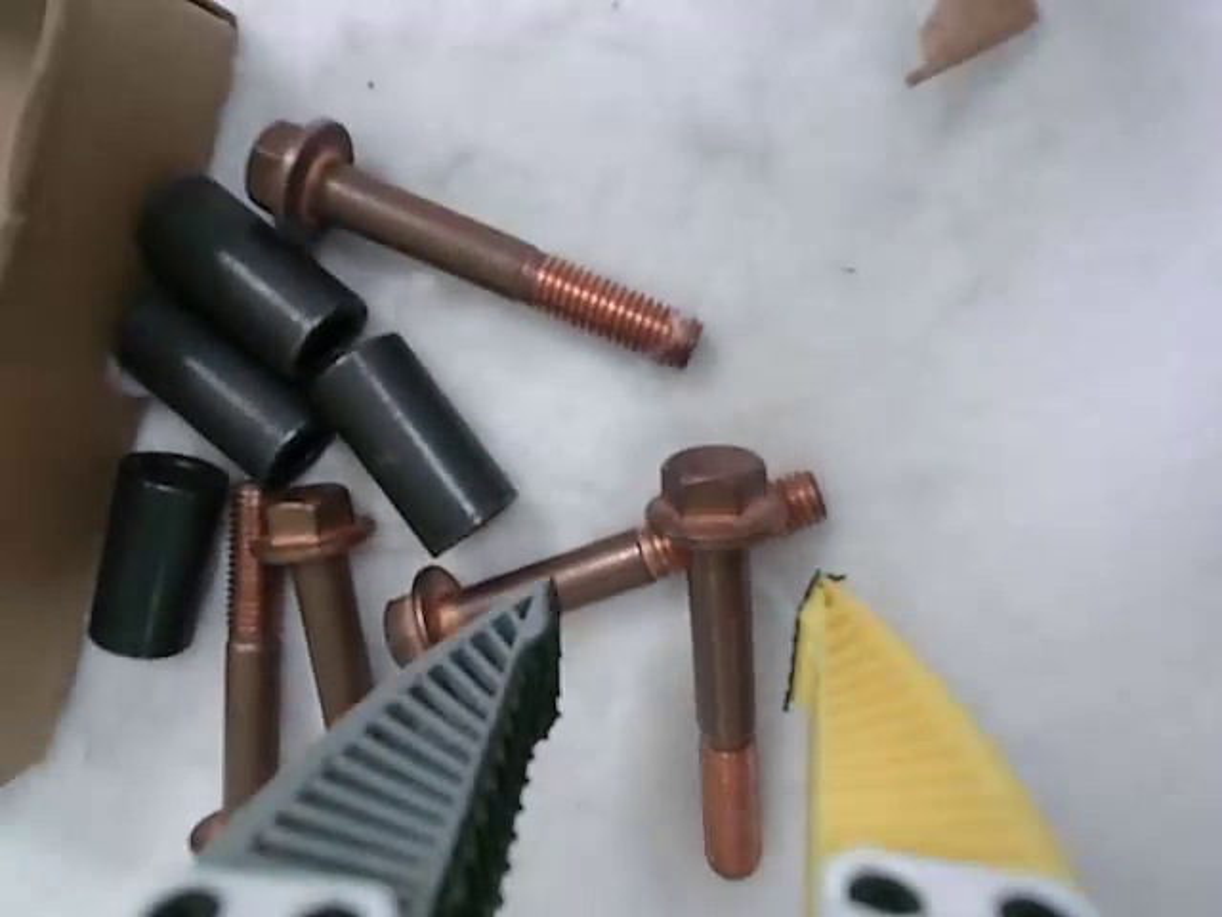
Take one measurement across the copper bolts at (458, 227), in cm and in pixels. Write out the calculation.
Real size ≈ 7.7 cm
Edges: (250, 151), (683, 311)
Size in pixels = √((683 - 250)² + (311 - 151)²) = 462 px
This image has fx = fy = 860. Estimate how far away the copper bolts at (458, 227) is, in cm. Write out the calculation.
Distance from the camera = focal length · real size / size in pixels = 860 · 7.7 / 462 = 14.3 cm
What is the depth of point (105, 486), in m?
0.168
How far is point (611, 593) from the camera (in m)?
0.153
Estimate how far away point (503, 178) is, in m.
0.156
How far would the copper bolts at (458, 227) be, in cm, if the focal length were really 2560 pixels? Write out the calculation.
Distance from the camera = focal length · real size / size in pixels = 2560 · 7.7 / 462 = 42.7 cm
